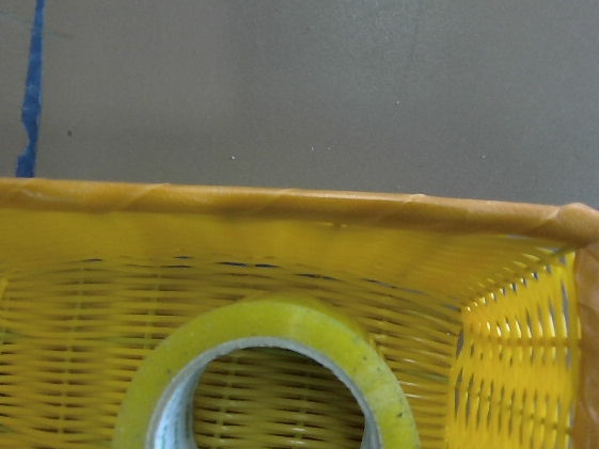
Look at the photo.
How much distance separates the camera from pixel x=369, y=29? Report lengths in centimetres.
23.8 cm.
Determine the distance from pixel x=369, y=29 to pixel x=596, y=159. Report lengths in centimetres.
12.3 cm.
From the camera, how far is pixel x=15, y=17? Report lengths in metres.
0.254 m.
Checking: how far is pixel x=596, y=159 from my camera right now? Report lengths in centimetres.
22.6 cm.
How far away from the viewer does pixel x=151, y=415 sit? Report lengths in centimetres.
17.7 cm.
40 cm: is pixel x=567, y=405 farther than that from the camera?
No.
